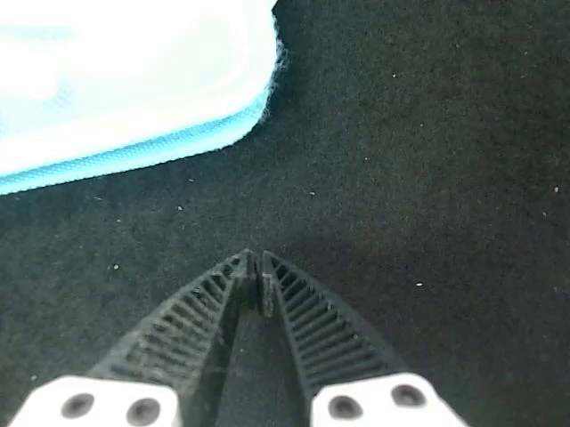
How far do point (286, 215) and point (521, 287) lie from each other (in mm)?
85

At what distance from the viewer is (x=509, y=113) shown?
144 millimetres

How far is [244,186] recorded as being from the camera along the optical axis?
0.463 ft

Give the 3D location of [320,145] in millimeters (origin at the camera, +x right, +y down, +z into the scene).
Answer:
(14, -22, 142)

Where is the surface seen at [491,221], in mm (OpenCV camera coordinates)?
(74, 5, 141)

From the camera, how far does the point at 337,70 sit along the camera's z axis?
0.474 ft

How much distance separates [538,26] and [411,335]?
0.120 m

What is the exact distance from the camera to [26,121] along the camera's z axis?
0.462 feet

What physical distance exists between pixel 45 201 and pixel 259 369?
93mm

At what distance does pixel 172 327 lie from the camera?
0.098 metres

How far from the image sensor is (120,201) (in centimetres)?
14.0

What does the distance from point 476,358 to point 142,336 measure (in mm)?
109

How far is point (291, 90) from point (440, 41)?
0.056 meters

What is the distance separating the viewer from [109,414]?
0.072 m

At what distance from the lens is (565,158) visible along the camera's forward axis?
14.3cm

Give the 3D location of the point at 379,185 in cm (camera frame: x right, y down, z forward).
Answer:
(3.5, -0.8, 14.2)

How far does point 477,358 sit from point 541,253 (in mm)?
42

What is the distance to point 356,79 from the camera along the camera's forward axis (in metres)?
0.144
